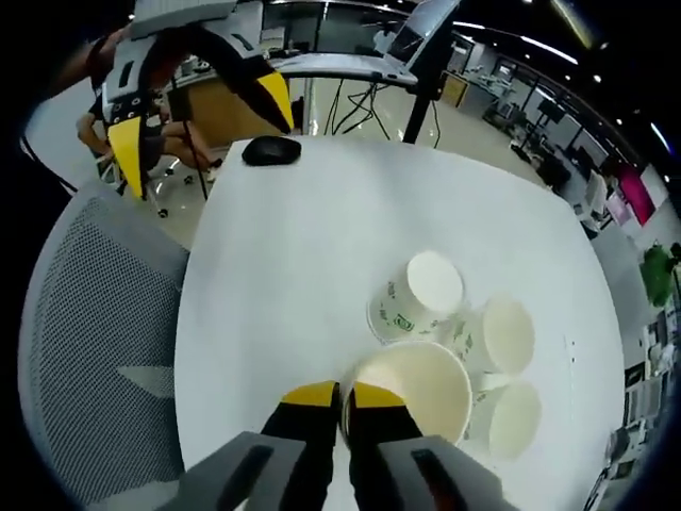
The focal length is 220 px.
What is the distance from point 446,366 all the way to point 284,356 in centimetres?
14.8

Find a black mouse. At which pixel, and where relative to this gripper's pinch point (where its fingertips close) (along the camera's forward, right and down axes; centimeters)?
[271,150], offset (18.2, -12.3, -25.1)

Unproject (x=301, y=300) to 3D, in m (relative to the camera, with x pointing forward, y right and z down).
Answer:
(0.224, -0.041, 0.029)

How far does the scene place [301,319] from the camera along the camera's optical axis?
215 millimetres

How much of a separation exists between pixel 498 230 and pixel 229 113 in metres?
1.810

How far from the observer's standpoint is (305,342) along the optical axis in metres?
0.206

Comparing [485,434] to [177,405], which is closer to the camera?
[485,434]

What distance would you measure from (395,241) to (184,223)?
1.404m

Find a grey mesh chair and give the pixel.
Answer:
(96,351)

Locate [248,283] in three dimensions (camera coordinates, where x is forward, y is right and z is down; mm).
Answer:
(225, -99, 12)

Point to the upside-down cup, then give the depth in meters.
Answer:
[417,296], 0.148 meters

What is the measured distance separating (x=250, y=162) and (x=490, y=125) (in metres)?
4.975

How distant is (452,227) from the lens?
1.004 feet

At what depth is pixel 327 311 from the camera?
0.731 ft

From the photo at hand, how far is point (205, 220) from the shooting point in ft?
0.840

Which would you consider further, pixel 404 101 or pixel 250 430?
pixel 404 101

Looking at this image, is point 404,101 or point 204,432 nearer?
point 204,432

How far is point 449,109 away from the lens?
2.824m

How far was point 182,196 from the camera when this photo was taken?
1238 millimetres

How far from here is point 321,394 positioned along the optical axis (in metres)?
0.093
